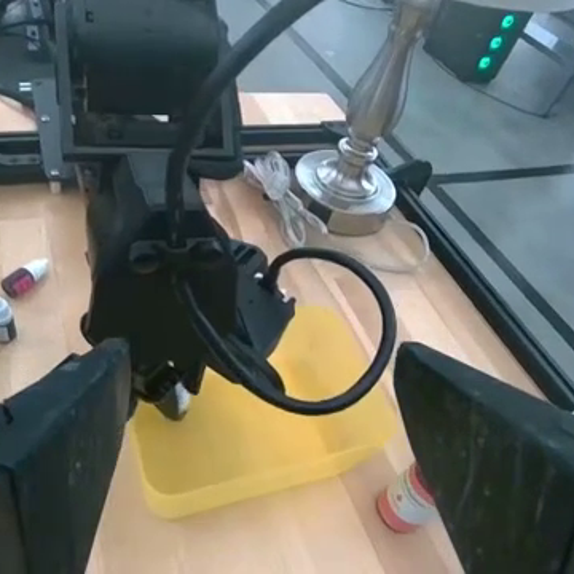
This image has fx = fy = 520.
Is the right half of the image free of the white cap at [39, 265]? Yes.
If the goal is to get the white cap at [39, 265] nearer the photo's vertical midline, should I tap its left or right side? Left.
